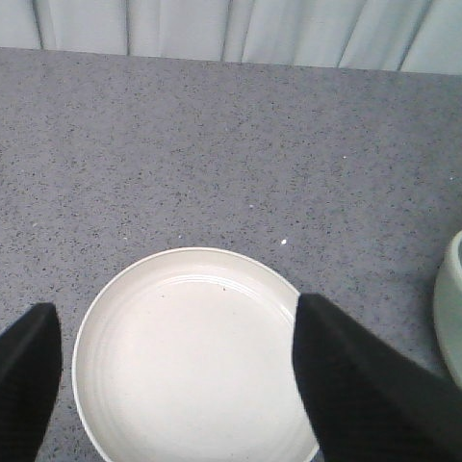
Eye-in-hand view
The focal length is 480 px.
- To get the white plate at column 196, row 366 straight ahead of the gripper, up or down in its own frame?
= down
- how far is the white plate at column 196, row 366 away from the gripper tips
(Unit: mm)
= 270
